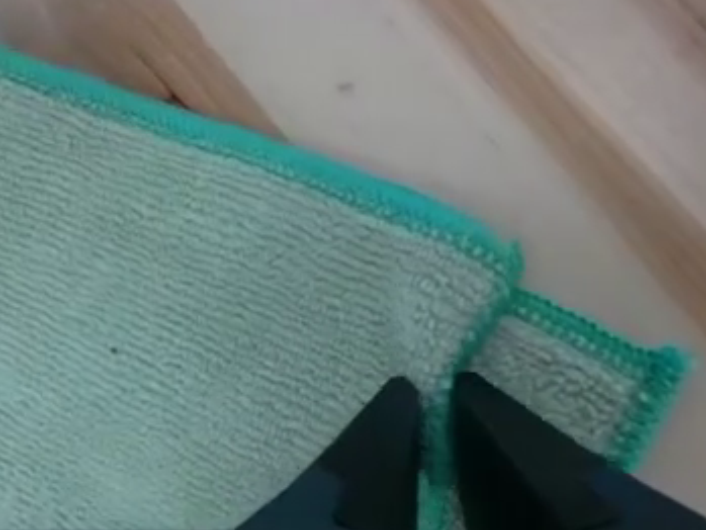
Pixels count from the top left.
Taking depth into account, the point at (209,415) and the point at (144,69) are 7 cm apart.
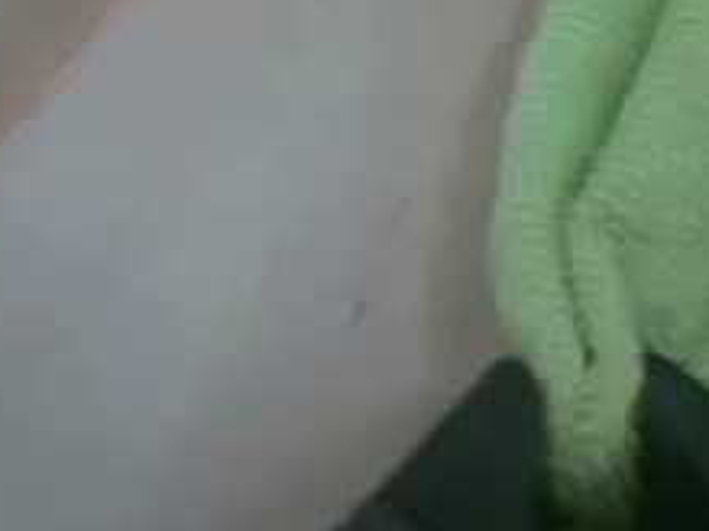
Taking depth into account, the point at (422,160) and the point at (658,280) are 3 cm apart.
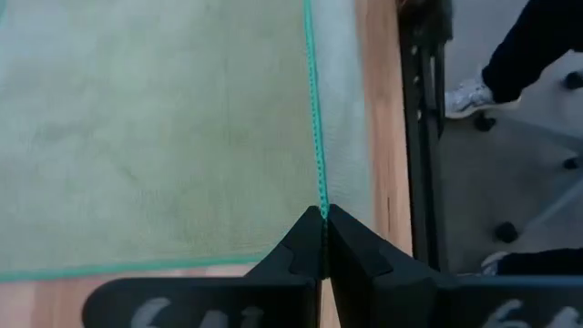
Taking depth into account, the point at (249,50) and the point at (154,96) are 8 cm apart.
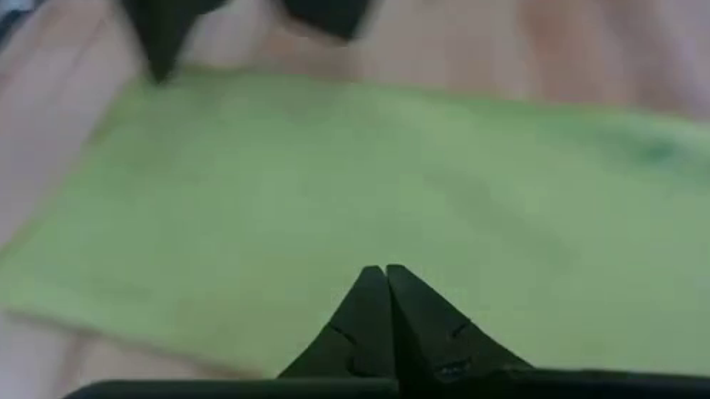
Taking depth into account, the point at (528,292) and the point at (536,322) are 1 cm apart.
